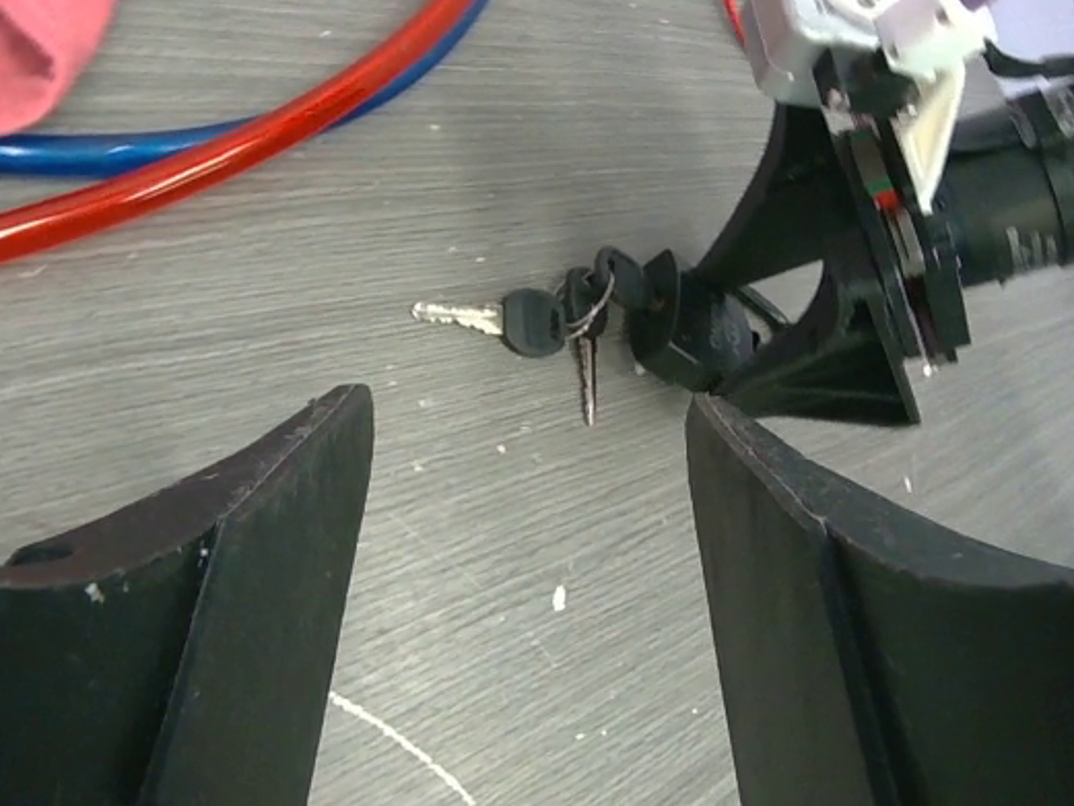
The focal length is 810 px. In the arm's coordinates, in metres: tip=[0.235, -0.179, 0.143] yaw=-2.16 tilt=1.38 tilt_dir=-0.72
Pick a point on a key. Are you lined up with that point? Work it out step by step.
Key: at (526, 320)
Spot straight below the gripper: (297, 523)
Gap right in the image ≈ 0.075 m
Gap up in the image ≈ 0.085 m
Image right, in the arm's axes = (cos(yaw), sin(yaw)) = (cos(-2.16), sin(-2.16)) = (-0.556, -0.831)
Image up, in the arm's axes = (-sin(yaw), cos(yaw)) = (0.831, -0.556)
Move = gap right × image right + gap up × image up = 0.075 × (-0.556, -0.831) + 0.085 × (0.831, -0.556) = (0.029, -0.110) m
New position = tip + move = (0.235, -0.179) + (0.029, -0.110) = (0.264, -0.289) m
Length of the move = √(0.029² + (-0.110)²) = 0.114 m
Lined up (within 0.02 m)? 0.114 ≥ 0.02, so no
